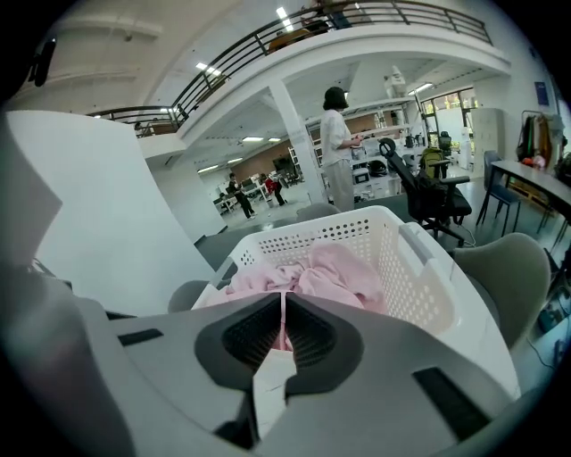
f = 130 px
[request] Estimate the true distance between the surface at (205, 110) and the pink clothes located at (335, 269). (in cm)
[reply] Roughly 328.7 centimeters in a straight line.
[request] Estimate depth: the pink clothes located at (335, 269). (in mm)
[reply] It's 281 millimeters away.
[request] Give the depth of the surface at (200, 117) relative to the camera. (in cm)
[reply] Close to 202.5 centimeters.
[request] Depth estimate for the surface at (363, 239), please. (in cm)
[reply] The depth is 29.6 centimeters.
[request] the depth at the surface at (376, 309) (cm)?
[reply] Roughly 22.2 centimeters from the viewpoint.
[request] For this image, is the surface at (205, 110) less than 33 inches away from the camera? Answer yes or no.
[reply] no
